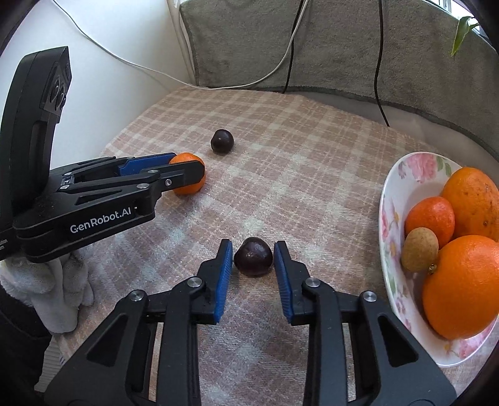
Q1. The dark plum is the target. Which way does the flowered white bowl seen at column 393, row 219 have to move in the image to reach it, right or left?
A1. Left.

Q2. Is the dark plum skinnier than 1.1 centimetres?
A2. No.

